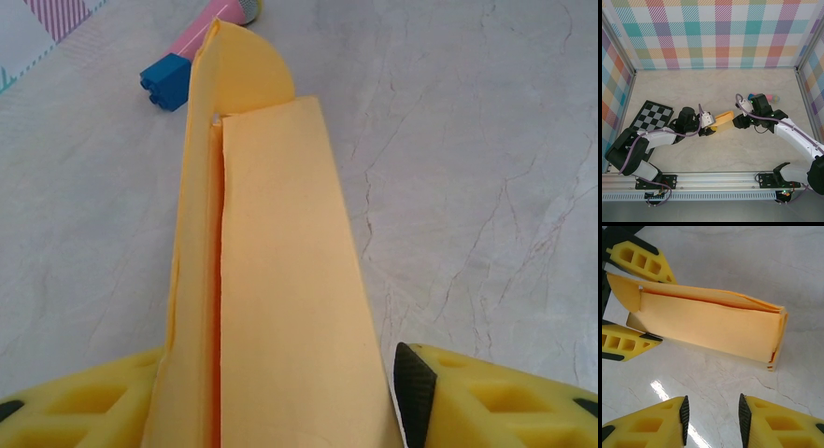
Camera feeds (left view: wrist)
From where this photo was taken, how far away is the spot at x=500, y=381?
(1) 6.9 centimetres
(2) 10.2 centimetres
1
which one is more distant the spot at x=248, y=163 or the spot at x=316, y=265
(1) the spot at x=316, y=265
(2) the spot at x=248, y=163
2
i need the depth for the spot at x=152, y=328
(1) 21.4 centimetres
(2) 11.5 centimetres
1
How far does the spot at x=446, y=139 sit from the spot at x=500, y=381?
(1) 21.7 centimetres
(2) 35.9 centimetres
1
does the spot at x=74, y=219 sit further than 11 centimetres away from the lens
(1) Yes
(2) No
1
Please report the distance between the lens and the spot at x=225, y=309.
(1) 8.8 centimetres
(2) 13.7 centimetres
(3) 21.3 centimetres
(4) 5.6 centimetres
1
What's the as-the-crow-flies distance from the spot at x=316, y=265 to the spot at x=152, y=328?
(1) 34.1 centimetres
(2) 74.1 centimetres
(3) 15.6 centimetres
(4) 7.2 centimetres
3
does the spot at x=446, y=139 exceed 10 centimetres in distance from the camera
(1) Yes
(2) No
1
